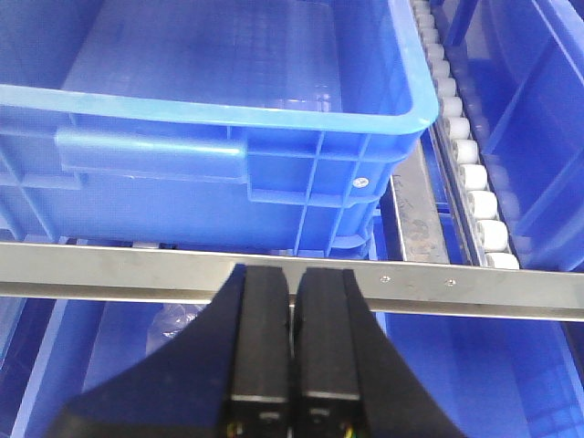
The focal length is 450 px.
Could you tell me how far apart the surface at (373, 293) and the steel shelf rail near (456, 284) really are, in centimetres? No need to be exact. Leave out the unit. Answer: 6
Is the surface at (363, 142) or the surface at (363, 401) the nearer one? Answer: surface at (363, 401)
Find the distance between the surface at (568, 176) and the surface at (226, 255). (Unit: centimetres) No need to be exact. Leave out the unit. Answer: 26
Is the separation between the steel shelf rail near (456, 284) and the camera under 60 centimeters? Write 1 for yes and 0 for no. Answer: 1
